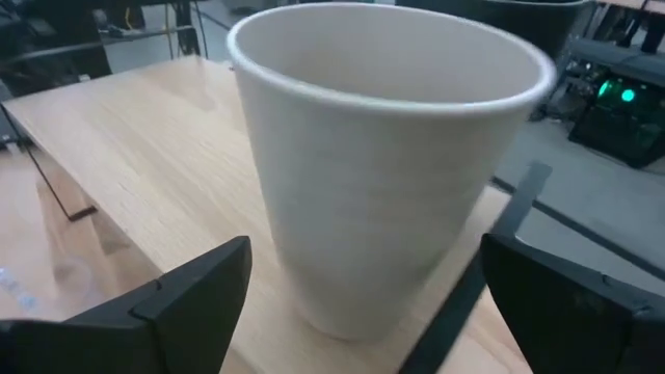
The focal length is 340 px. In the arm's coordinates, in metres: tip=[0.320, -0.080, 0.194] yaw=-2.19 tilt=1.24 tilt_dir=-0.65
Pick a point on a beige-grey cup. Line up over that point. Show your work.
Beige-grey cup: at (384, 178)
Going straight down, the gripper lands at: (350, 315)
Offset right in the picture: about -0.002 m
Offset up in the picture: about -0.013 m (as if seen from straight overhead; perspective puts the point's pixel above the landing spot)
Picture right, in the arm's axes = (cos(yaw), sin(yaw)) = (cos(-2.19), sin(-2.19)) = (-0.580, -0.814)
Picture up, in the arm's axes = (-sin(yaw), cos(yaw)) = (0.814, -0.580)
Move = offset right * picture right + offset up * picture up = -0.002 * (-0.580, -0.814) + (-0.013) * (0.814, -0.580) = (-0.009, 0.009) m
Target = tip + move = (0.320, -0.080) + (-0.009, 0.009) = (0.311, -0.071) m
Distance to move = sqrt((-0.009)^2 + 0.009^2) = 0.013 m
Already lined up (within 0.02 m)? 0.013 < 0.02, so yes
